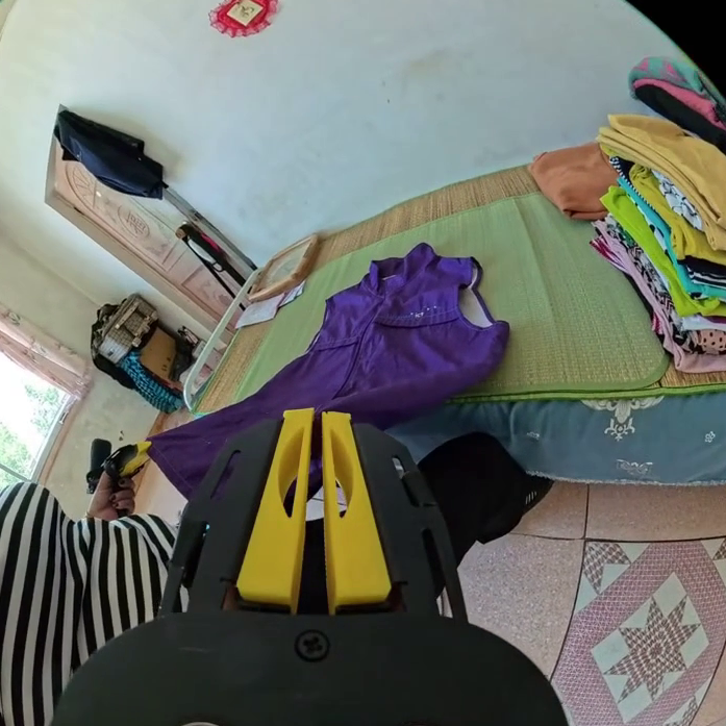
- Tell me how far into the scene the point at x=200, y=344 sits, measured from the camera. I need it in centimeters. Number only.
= 284
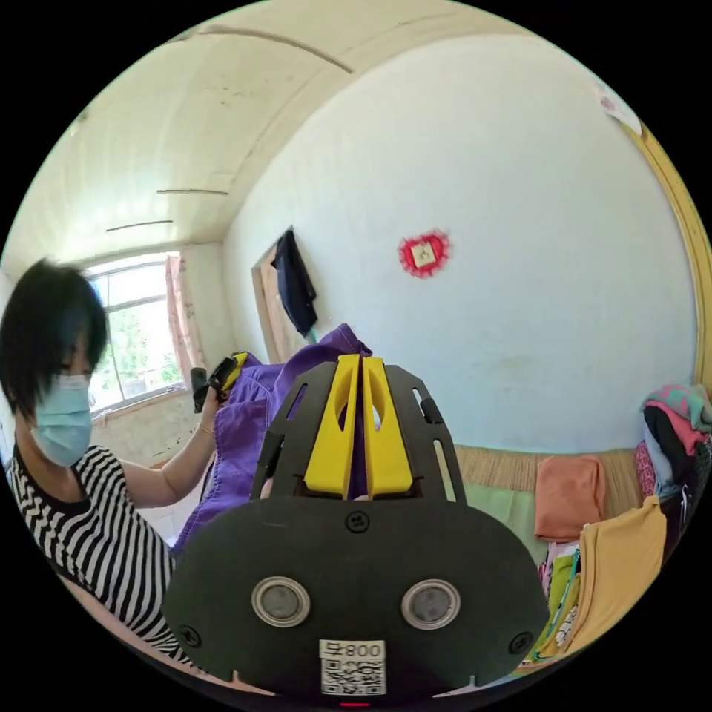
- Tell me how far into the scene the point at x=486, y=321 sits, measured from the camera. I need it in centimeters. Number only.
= 97
